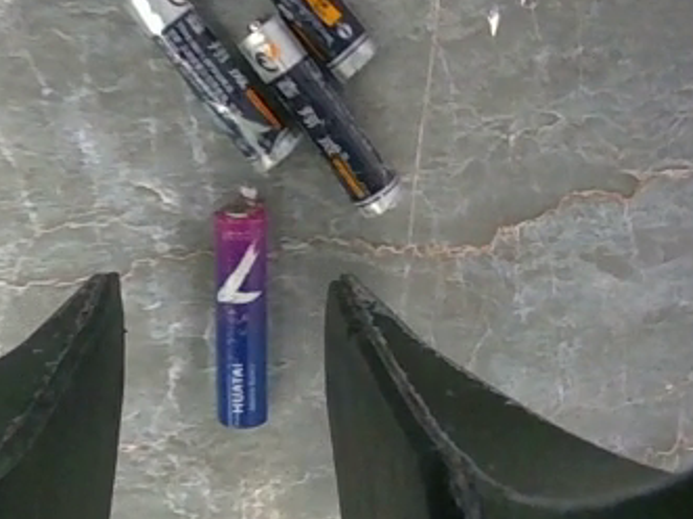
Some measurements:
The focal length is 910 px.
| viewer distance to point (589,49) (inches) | 7 |
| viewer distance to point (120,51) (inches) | 7 |
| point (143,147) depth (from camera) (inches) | 7 |
